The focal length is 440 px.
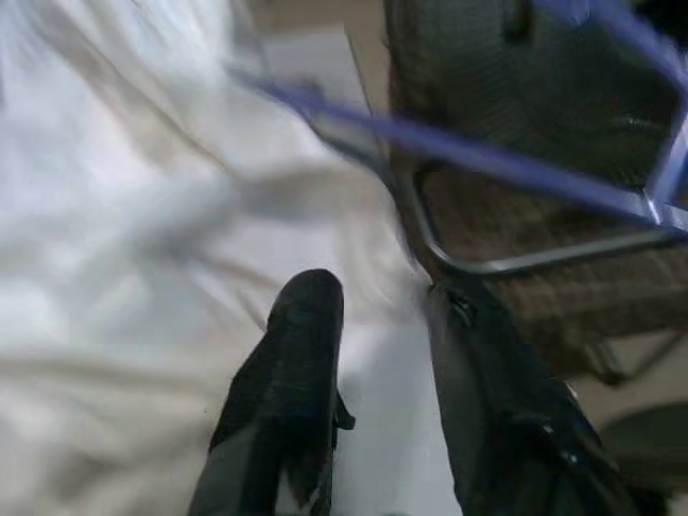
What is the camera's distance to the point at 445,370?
0.079 meters

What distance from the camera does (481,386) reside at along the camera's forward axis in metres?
0.064

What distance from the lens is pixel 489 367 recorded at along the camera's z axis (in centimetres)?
6.5

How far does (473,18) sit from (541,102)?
109mm

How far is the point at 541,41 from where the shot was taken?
400 mm

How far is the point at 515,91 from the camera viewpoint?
44.2 cm

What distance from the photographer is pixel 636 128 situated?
443 millimetres

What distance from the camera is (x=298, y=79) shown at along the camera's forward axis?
1.096 ft

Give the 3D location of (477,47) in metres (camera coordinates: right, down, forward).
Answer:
(0.129, -0.207, 0.425)

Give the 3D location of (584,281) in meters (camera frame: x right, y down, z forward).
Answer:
(0.317, 0.030, 0.577)

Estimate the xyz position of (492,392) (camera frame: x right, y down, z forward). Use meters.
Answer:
(0.021, 0.019, 0.062)

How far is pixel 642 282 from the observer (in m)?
0.572

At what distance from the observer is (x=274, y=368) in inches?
2.52

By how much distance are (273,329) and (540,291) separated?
56.9 centimetres
